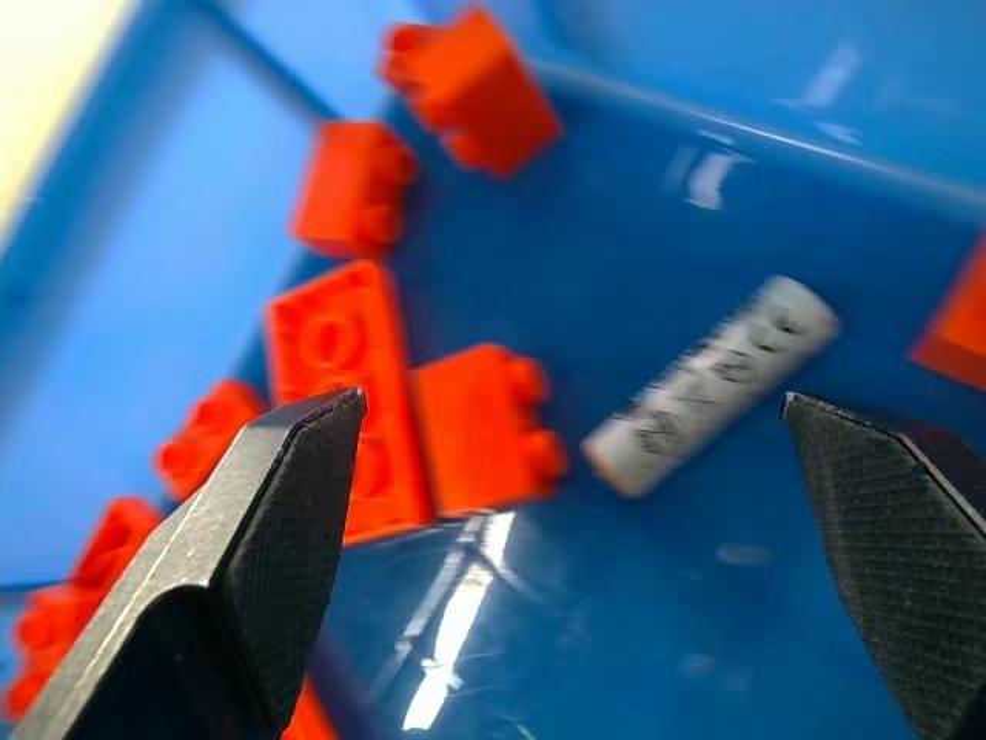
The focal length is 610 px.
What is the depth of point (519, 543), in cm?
12.2
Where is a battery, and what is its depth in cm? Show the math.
Location: (712, 387)
Edges: (602, 480), (817, 295)
Size in the image = √((817 − 602)² + (480 − 295)²) = 284 px
True size ≈ 5.0 cm
Depth = focal length × true size ÷ size in the image = 610 × 5.0 ÷ 284 = 10.7 cm
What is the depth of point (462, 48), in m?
0.12
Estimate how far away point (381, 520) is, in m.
0.12
